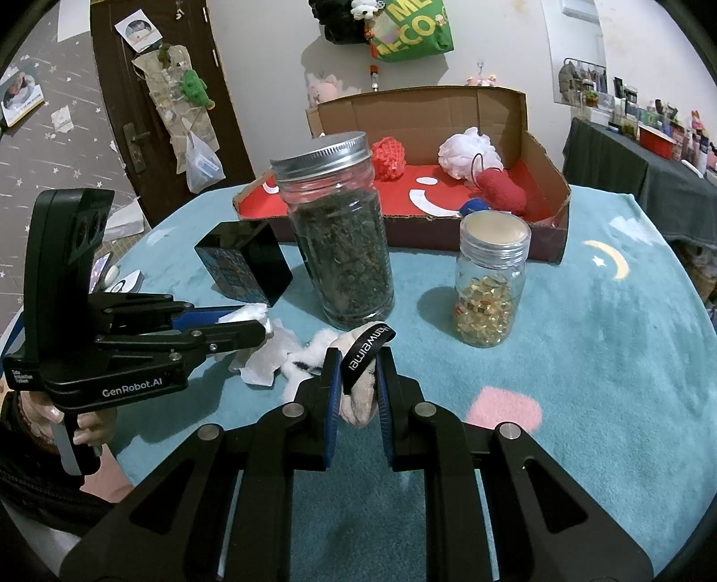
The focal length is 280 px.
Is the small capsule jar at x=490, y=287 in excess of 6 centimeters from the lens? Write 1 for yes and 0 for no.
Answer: 1
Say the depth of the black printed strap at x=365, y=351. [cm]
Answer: about 10.7 centimeters
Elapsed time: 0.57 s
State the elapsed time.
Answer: The elapsed time is 0.57 s.
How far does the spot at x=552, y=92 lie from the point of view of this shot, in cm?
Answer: about 73.1 centimeters
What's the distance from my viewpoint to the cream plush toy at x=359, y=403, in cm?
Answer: about 10.7 centimeters
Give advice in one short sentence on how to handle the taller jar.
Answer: Grip it firmly around its body and keep it upright, since it may be breakable.
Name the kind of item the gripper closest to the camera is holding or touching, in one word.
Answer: Plush
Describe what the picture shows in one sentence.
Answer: Two black grippers reach over a table covered with a blue cloth, where two lidded jars, a dark box and an open cardboard box with a red inside are set out.
